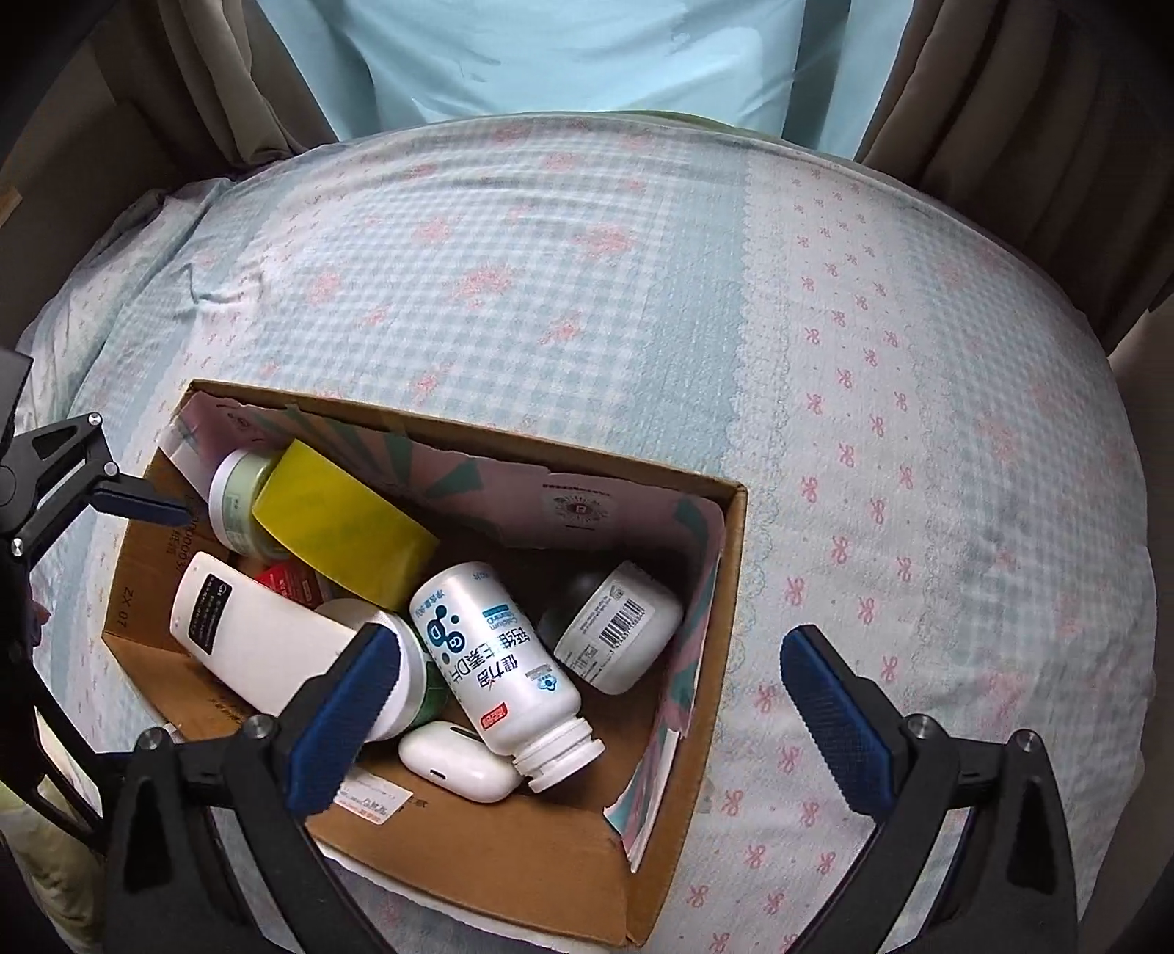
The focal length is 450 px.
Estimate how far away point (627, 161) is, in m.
0.37
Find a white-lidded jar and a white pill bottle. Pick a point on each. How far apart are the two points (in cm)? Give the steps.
White-lidded jar: at (609, 624), depth ≈ 17.4 cm
White pill bottle: at (503, 677), depth ≈ 17.1 cm
Gap across the image ≈ 4.9 cm
Depth gap = 17.4 − 17.1 = 0.3 cm
Distance = √(gap across the image² + depth gap²) = √(4.9² + 0.3²) = 4.9 cm
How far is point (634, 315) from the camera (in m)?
0.29
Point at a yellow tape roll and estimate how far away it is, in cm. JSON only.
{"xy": [328, 518], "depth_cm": 16.6}
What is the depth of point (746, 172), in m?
0.36
